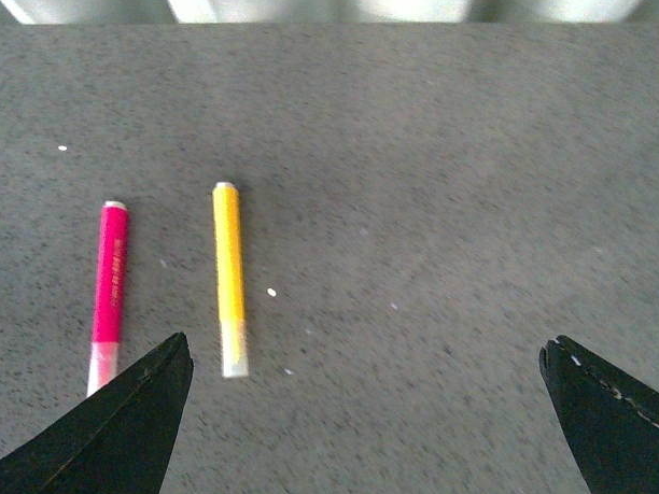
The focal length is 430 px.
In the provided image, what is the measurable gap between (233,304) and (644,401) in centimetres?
24.1

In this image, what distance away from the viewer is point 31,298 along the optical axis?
0.295 metres

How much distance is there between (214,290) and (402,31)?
0.263m

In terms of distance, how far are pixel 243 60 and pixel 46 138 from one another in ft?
0.553

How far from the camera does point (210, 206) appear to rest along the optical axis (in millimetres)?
314

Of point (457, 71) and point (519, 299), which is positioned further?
point (457, 71)

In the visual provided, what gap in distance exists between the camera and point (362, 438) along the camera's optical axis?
0.263 m

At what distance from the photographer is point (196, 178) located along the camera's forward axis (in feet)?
1.056

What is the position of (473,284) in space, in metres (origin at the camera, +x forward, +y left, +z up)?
(0.293, -0.098, -0.026)

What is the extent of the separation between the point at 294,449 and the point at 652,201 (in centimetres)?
30.5

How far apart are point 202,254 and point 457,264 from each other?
0.178 meters

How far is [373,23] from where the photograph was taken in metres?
0.367

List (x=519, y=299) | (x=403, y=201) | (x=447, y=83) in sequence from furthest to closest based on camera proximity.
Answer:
(x=447, y=83) > (x=403, y=201) > (x=519, y=299)

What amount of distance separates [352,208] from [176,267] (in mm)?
132

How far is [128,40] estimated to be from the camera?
36.4 centimetres

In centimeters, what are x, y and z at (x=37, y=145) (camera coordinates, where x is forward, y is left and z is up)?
(33.3, 23.0, 8.0)

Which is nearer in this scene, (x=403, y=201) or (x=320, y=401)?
(x=320, y=401)

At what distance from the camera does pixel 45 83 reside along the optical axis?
0.351 metres

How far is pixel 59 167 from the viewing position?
0.327 m

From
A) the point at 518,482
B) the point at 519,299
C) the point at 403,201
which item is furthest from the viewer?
the point at 403,201

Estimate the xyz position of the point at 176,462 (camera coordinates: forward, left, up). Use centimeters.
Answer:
(26.0, 9.5, -13.3)

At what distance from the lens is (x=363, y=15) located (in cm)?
37.6
